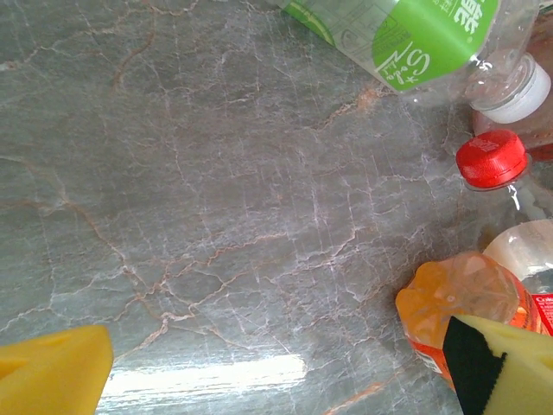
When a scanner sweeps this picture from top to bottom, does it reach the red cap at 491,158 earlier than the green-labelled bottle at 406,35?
no
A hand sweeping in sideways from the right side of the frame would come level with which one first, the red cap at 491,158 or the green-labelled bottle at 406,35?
the red cap
